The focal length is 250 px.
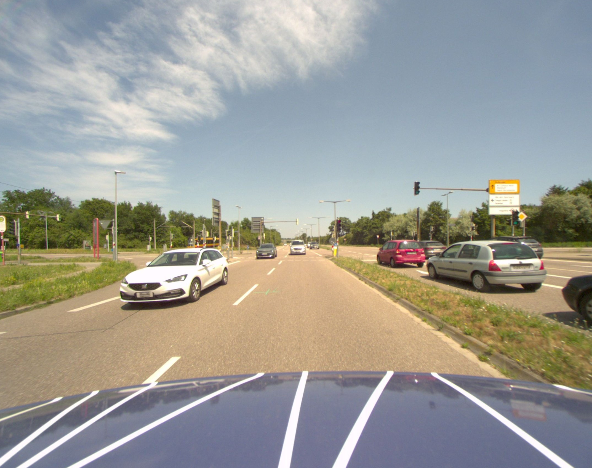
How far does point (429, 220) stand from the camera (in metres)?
54.2

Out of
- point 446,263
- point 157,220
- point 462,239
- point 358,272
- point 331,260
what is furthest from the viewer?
point 157,220

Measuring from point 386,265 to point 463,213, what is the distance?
45.4 m

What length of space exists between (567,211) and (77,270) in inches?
2564

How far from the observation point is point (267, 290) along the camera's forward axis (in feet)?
28.6

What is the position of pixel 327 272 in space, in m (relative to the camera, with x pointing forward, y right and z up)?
(12.89, 1.67, -2.03)

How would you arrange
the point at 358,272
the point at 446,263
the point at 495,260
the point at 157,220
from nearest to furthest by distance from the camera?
the point at 495,260 < the point at 446,263 < the point at 358,272 < the point at 157,220

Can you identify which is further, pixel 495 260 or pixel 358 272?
pixel 358 272

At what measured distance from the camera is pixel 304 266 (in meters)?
16.8

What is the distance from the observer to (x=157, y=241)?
72619 mm

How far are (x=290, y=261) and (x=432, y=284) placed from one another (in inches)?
527

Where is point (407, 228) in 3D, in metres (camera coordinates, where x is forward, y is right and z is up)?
(56.90, 25.87, 1.26)

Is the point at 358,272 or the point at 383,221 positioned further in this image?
the point at 383,221

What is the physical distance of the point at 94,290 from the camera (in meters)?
9.58

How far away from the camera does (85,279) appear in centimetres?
1019

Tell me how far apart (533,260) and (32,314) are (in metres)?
13.1

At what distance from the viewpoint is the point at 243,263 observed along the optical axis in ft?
70.0

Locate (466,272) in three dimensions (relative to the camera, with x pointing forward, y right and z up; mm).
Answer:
(7168, 5053, -1142)

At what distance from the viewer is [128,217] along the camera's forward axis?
6911 centimetres

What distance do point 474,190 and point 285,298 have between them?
2269cm

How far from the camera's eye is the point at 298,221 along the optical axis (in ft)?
159

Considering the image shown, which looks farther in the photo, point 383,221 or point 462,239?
point 383,221

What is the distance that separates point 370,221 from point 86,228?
254ft
